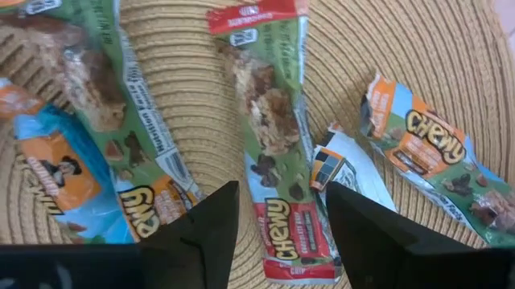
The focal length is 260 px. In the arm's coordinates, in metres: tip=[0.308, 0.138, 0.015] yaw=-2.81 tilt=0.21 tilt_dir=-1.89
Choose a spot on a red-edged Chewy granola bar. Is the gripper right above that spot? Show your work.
Red-edged Chewy granola bar: at (273, 137)
Going straight down, the gripper lands at: (280, 185)
Error right in the image ≈ -0.003 m
Error up in the image ≈ 0.021 m
Image right, in the arm's axes = (cos(yaw), sin(yaw)) = (cos(-2.81), sin(-2.81)) = (-0.946, -0.326)
Image up, in the arm's axes = (-sin(yaw), cos(yaw)) = (0.326, -0.946)
Move = error right × image right + error up × image up = -0.003 × (-0.946, -0.326) + 0.021 × (0.326, -0.946) = (0.010, -0.019) m
New position = tip + move = (0.308, 0.138) + (0.010, -0.019) = (0.318, 0.119) m
Distance to move = √(0.010² + (-0.019)²) = 0.021 m
Lined up (within 0.02 m)? 0.021 ≥ 0.02, so no
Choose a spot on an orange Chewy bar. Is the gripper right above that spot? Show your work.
Orange Chewy bar: at (426, 152)
Going straight down, the gripper lands at: (280, 185)
Error right in the image ≈ 0.072 m
Error up in the image ≈ 0.012 m
Image right, in the arm's axes = (cos(yaw), sin(yaw)) = (cos(-2.81), sin(-2.81)) = (-0.946, -0.326)
Image up, in the arm's axes = (-sin(yaw), cos(yaw)) = (0.326, -0.946)
Move = error right × image right + error up × image up = 0.072 × (-0.946, -0.326) + 0.012 × (0.326, -0.946) = (-0.064, -0.035) m
New position = tip + move = (0.308, 0.138) + (-0.064, -0.035) = (0.244, 0.103) m
Distance to move = √((-0.064)² + (-0.035)²) = 0.073 m
Lined up (within 0.02 m)? 0.073 ≥ 0.02, so no
